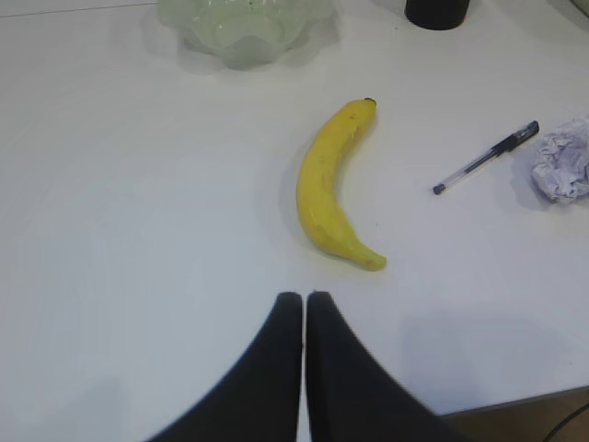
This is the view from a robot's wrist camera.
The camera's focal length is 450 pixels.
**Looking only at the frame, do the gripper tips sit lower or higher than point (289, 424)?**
higher

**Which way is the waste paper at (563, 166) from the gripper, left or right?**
right

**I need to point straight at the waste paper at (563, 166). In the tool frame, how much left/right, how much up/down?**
9.5 in to the right, 1.7 in down

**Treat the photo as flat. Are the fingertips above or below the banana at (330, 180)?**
below

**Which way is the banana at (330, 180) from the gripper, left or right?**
right

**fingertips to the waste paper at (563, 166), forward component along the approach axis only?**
approximately 12.0 in

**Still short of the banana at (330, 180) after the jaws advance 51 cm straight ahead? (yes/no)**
no

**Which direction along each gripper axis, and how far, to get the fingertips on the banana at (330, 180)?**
1.1 in to the right, 1.9 in down, 10.8 in forward

